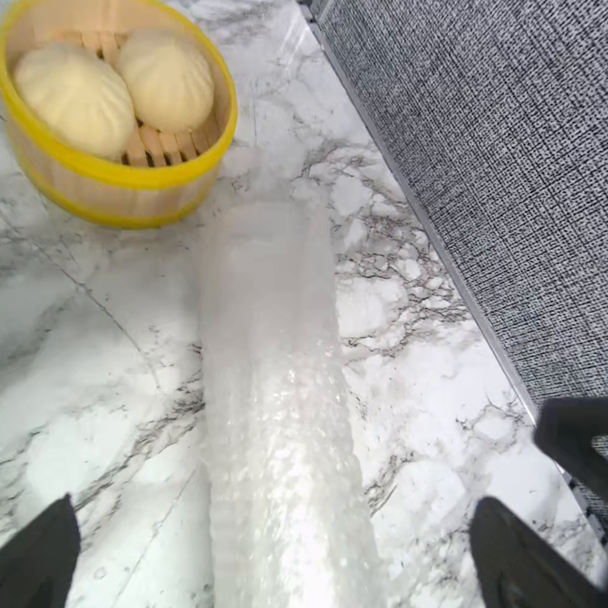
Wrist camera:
By how much, and which way, is the yellow-rimmed steamer basket located at (145,191) off to the side of the gripper?
A) left by 7.7 centimeters
B) right by 7.7 centimeters
A) left by 7.7 centimeters
What vertical jog, in the end effector's frame, puts the fingertips in line with the yellow-rimmed steamer basket located at (145,191)?
A) up by 2.6 centimeters
B) down by 2.6 centimeters
A) up by 2.6 centimeters
How far forward until the jaws are level with the yellow-rimmed steamer basket located at (145,191)?
A) 27.4 centimeters
B) 19.5 centimeters
B) 19.5 centimeters
